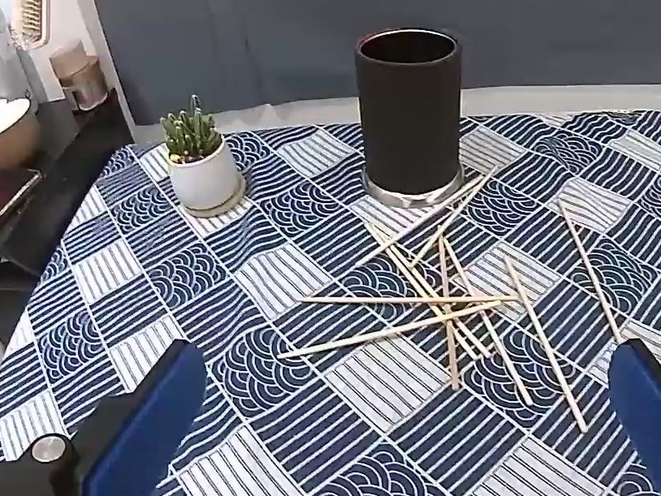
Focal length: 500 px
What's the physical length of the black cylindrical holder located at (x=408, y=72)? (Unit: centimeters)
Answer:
~19.3 centimeters
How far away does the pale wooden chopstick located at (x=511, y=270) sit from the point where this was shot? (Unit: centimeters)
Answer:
~45.5 centimeters
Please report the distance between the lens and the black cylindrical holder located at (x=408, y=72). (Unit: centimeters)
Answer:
~44.6 centimeters
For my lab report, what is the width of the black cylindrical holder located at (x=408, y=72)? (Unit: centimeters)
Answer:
~9.9 centimeters
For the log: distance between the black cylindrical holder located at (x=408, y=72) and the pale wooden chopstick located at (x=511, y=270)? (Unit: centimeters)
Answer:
~20.6 centimeters
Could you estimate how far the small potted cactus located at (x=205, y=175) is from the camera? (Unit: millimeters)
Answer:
~506 millimeters
